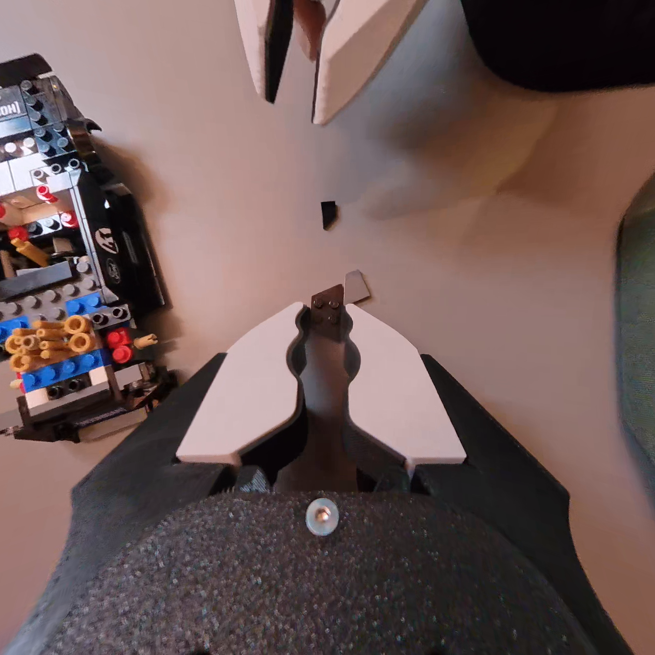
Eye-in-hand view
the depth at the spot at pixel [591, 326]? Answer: Its depth is about 151 mm.
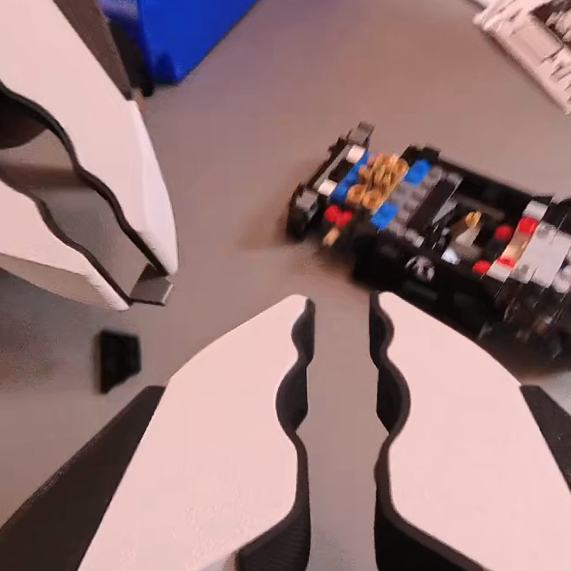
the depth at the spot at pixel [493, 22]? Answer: Its depth is about 337 mm.
